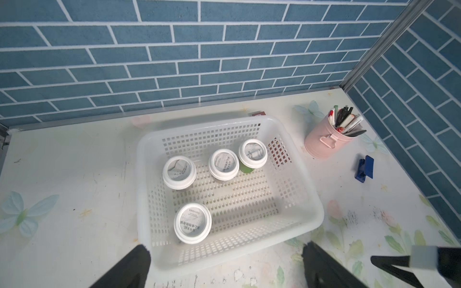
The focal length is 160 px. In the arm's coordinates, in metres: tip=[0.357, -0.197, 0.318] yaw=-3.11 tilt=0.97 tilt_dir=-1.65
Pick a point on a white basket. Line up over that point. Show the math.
White basket: at (299, 159)
Spot straight below the gripper: (205, 246)
Offset right in the image ≈ 0.201 m
Offset up in the image ≈ 0.162 m
Image right, in the arm's axes = (cos(yaw), sin(yaw)) = (cos(-3.11), sin(-3.11)) = (-1.000, -0.032)
Image up, in the arm's axes = (-sin(yaw), cos(yaw)) = (0.032, -1.000)
Move = offset right × image right + offset up × image up = 0.201 × (-1.000, -0.032) + 0.162 × (0.032, -1.000) = (-0.196, -0.168) m
Goal = tip + move = (0.357, -0.197) + (-0.196, -0.168) = (0.161, -0.365) m
Length of the move = √((-0.196)² + (-0.168)²) = 0.258 m
Lined up before the move (within 0.02 m)? 0.258 ≥ 0.02, so no
